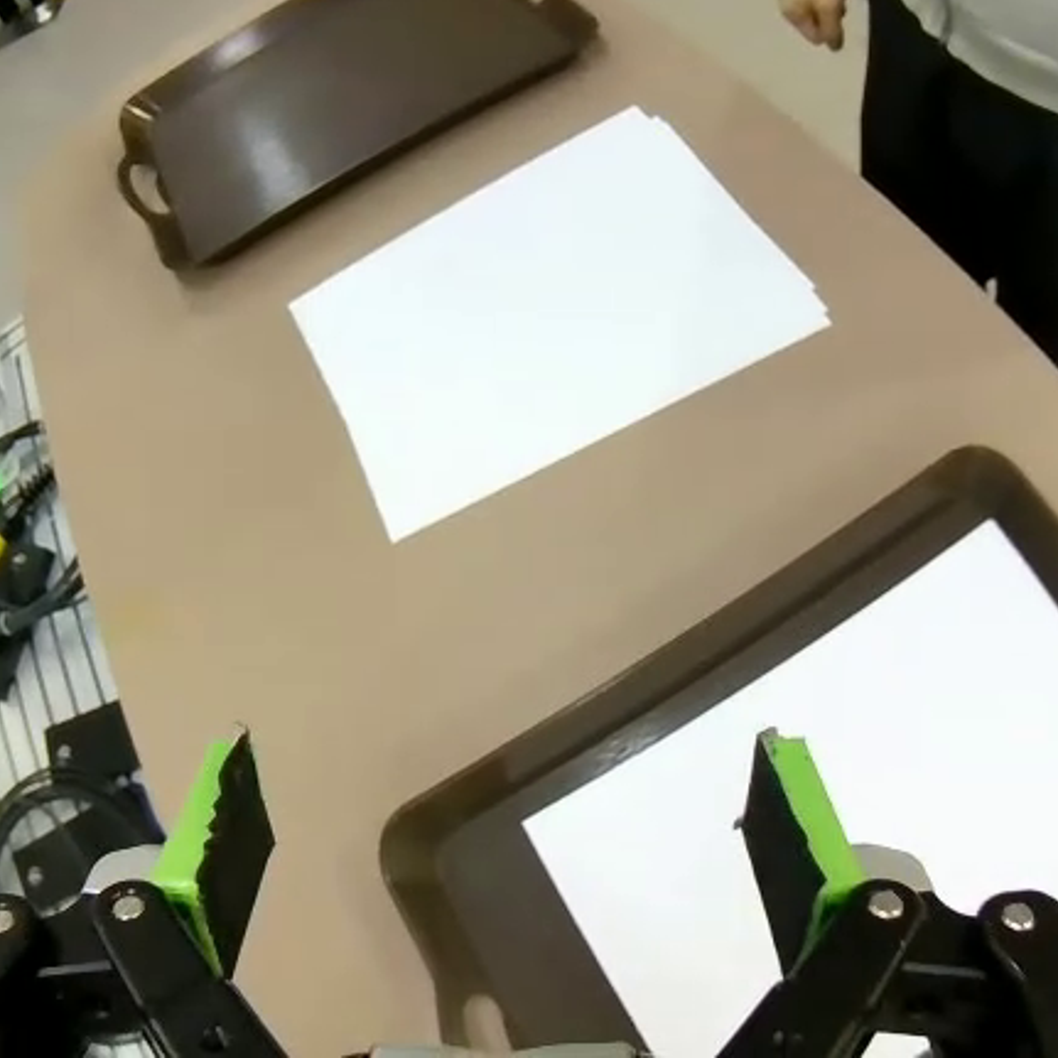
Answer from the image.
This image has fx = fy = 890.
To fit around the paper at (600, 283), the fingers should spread 29.6 cm.
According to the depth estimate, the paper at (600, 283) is 55.9 cm from the camera.
